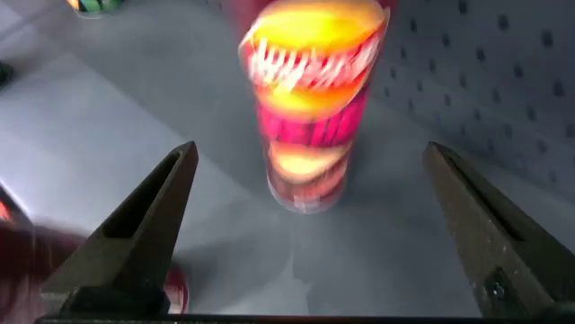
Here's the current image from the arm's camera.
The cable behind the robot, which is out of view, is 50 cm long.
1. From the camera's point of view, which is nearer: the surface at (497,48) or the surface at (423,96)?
the surface at (497,48)
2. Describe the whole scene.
Two dark gripper fingers reach in from the bottom corners of the view, with a blurry orange, red and pink container standing on a grey surface between them. Part of a dark red object shows at the lower left, and a grey panel with rows of small dark holes is at the upper right.
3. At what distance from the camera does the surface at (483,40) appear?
about 19.5 cm
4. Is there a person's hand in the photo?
No, there isn't.
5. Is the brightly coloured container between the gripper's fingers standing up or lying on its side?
It is standing upright.
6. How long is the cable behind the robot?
The cable is 50 cm long.
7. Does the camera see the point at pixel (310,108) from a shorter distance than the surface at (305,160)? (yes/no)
yes
